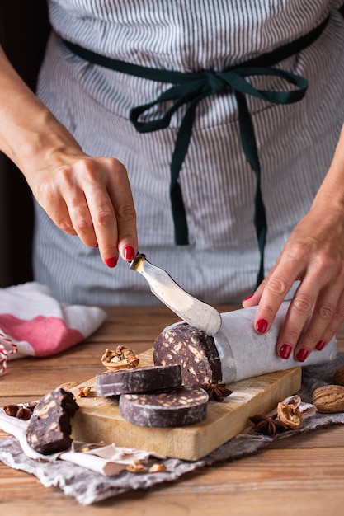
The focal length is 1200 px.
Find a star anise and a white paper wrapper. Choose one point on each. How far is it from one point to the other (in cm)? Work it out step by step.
Star anise: pixel (268, 424), depth: about 92.4 cm
White paper wrapper: pixel (257, 346), depth: about 99.5 cm
Gap across the image: about 5.5 cm
Depth gap = 99.5 - 92.4 = 7.1 cm
Straight-line distance = sqrt(gap across the image^2 + depth gap^2) = sqrt(5.5^2 + 7.1^2) = 9.0 cm
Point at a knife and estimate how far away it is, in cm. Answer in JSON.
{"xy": [177, 297], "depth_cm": 96.1}
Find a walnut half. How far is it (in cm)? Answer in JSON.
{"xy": [120, 358], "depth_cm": 101.4}
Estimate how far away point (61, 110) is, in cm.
131.6
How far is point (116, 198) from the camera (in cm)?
99.3
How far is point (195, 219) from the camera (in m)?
1.274
